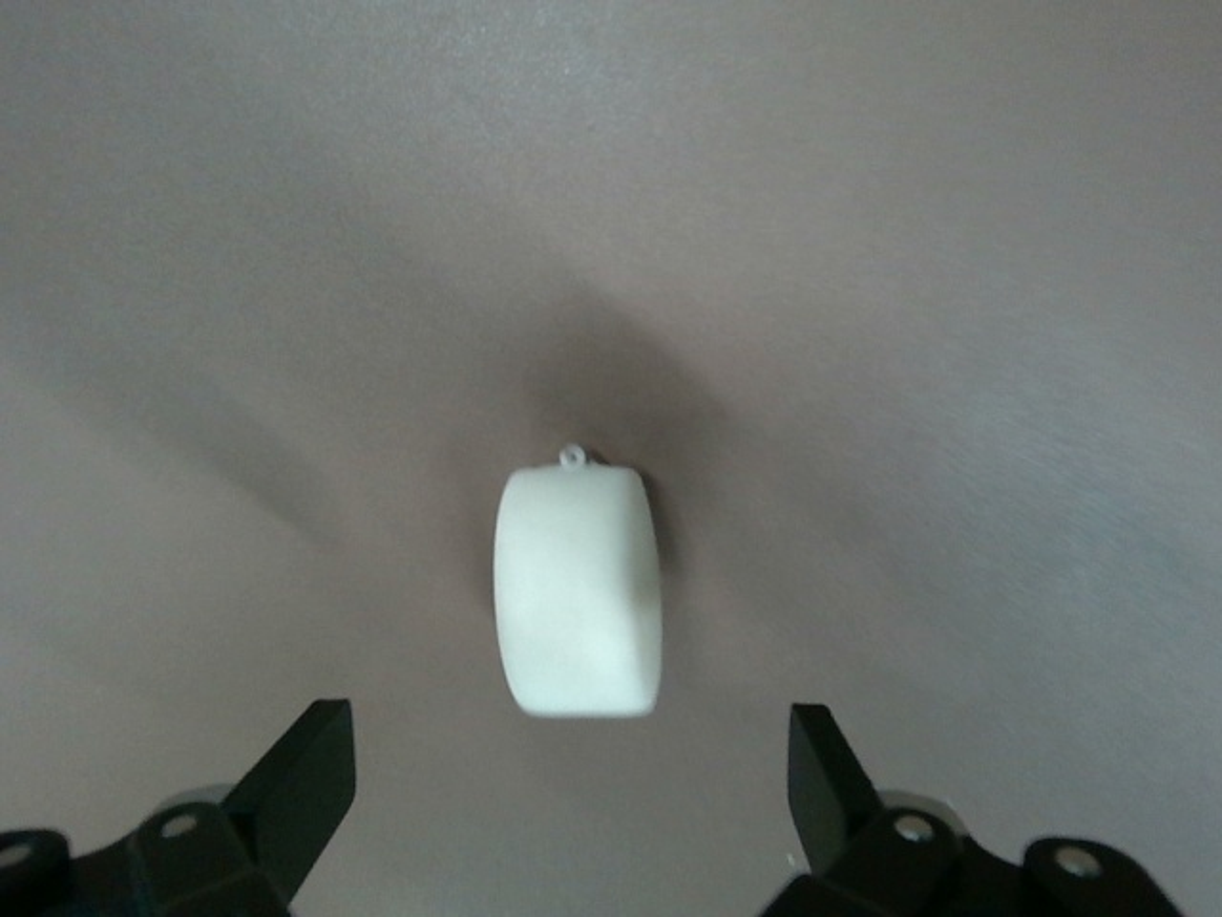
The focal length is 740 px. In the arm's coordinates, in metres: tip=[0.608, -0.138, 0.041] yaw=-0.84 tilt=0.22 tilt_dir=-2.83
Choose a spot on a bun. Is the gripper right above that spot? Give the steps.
Bun: at (579, 595)
Where the gripper would land: (579, 709)
Error right in the image ~ 0.001 m
Error up in the image ~ 0.031 m
Image right, in the arm's axes = (cos(yaw), sin(yaw)) = (cos(-0.84), sin(-0.84)) = (0.667, -0.745)
Image up, in the arm's axes = (-sin(yaw), cos(yaw)) = (0.745, 0.667)
Move = error right * image right + error up * image up = 0.001 * (0.667, -0.745) + 0.031 * (0.745, 0.667) = (0.024, 0.020) m
Target = tip + move = (0.608, -0.138) + (0.024, 0.020) = (0.632, -0.118) m
Distance to move = sqrt(0.024**2 + 0.020**2) = 0.031 m
Lined up (within 0.02 m)? 0.031 >= 0.02, so no
